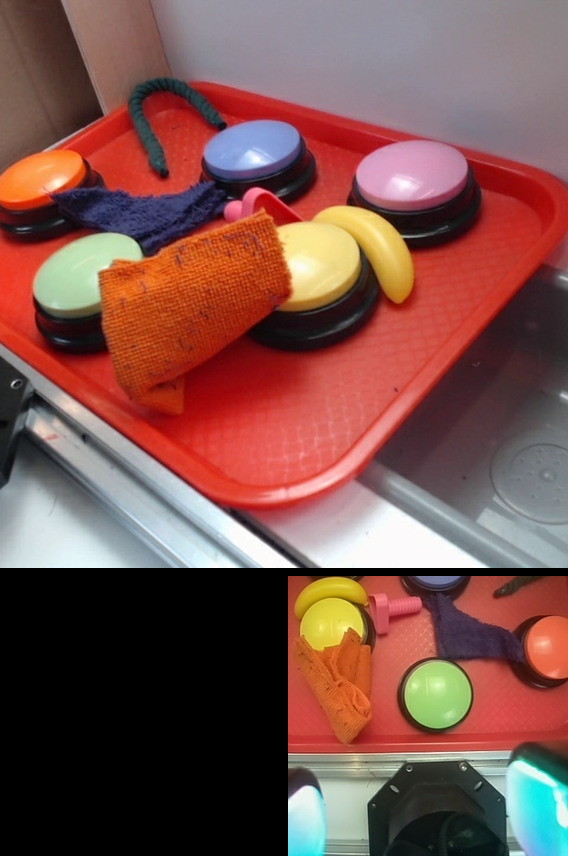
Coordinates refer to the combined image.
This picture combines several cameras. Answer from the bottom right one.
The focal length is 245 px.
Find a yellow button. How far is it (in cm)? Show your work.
Pixel: (331, 622)
Edge pixels: (300, 629), (361, 615)
Span in pixels = sqrt((361 - 300)^2 + (629 - 615)^2) = 63 px
Physical span ≈ 6.8 cm
Depth = focal length * physical span / span in pixels = 245 * 6.8 / 63 = 26.4 cm
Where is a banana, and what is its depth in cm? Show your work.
Pixel: (331, 589)
Edge pixels: (296, 602), (362, 588)
Span in pixels = sqrt((362 - 296)^2 + (602 - 588)^2) = 67 px
Physical span ≈ 7.8 cm
Depth = focal length * physical span / span in pixels = 245 * 7.8 / 67 = 28.5 cm
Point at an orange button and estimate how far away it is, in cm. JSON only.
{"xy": [554, 648], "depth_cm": 25.8}
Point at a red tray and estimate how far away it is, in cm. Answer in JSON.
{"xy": [501, 722], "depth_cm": 28.8}
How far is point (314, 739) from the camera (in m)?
0.28
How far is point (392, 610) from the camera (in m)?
0.27
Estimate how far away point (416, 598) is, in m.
0.28
